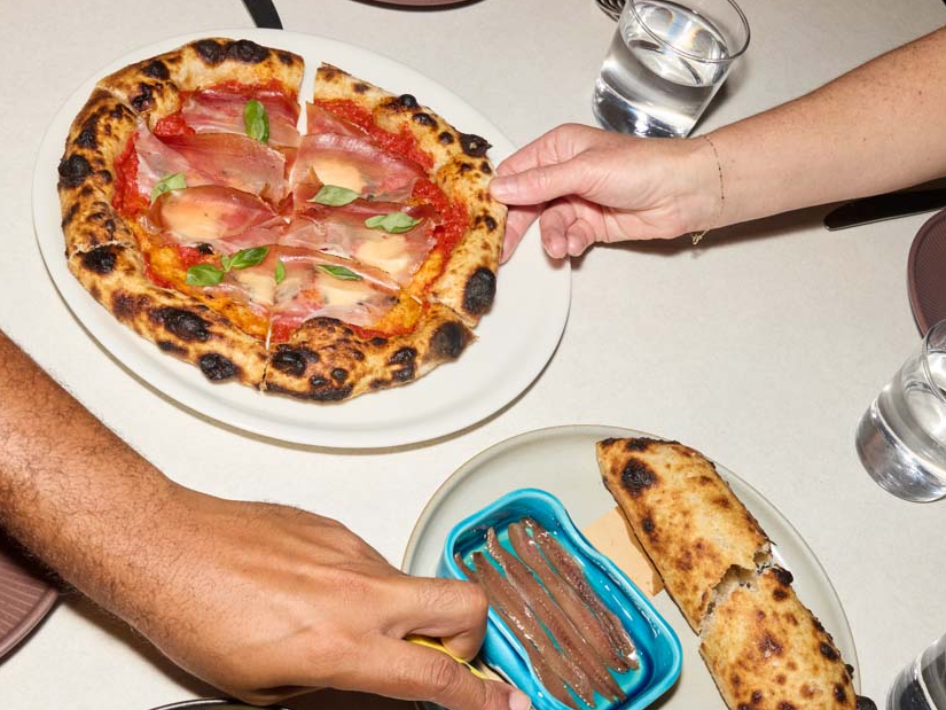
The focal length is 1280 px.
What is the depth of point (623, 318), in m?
0.765
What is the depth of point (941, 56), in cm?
81.6
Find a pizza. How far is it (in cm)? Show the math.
Location: (278, 221)
Edges: (64, 151), (494, 291)
Size in the image = √((494 - 64)² + (291 - 151)²) = 452 px
Physical size ≈ 25.1 cm
Depth = focal length × physical size / size in the image = 1280 × 25.1 / 452 = 71.1 cm
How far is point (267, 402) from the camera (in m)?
0.645
